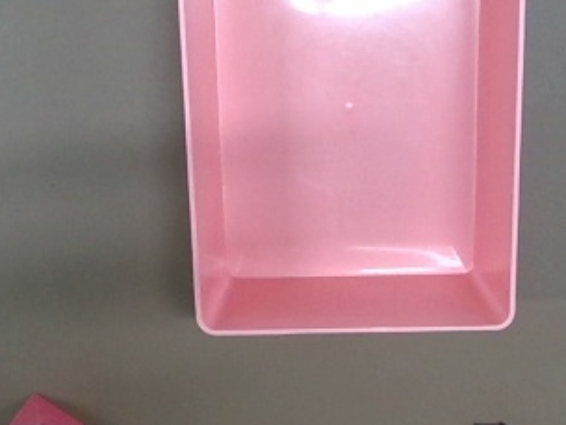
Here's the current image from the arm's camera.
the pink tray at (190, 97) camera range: 52.6 centimetres
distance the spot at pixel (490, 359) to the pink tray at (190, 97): 36.3 centimetres
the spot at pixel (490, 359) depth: 65.7 centimetres
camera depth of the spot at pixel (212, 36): 58.7 centimetres
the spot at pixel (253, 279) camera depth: 64.6 centimetres
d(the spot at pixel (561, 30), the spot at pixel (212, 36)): 28.9 centimetres
